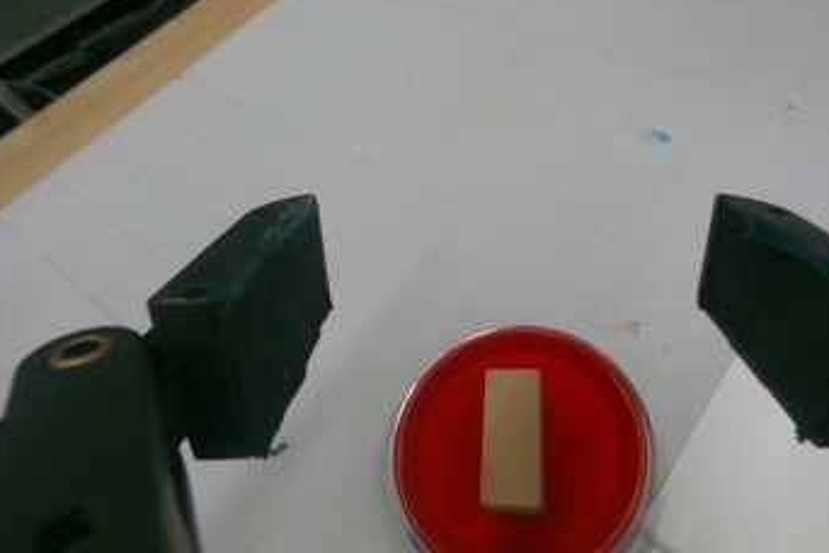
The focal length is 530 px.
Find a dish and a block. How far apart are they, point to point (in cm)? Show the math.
Dish: at (435, 454), depth ≈ 16.0 cm
Block: at (512, 442), depth ≈ 13.5 cm
Gap across the image ≈ 2.6 cm
Depth gap = 16.0 − 13.5 = 2.5 cm
Distance = √(gap across the image² + depth gap²) = √(2.6² + 2.5²) = 3.6 cm
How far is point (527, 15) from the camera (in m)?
0.296
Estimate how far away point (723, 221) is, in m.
0.101
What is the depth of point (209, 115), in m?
0.287
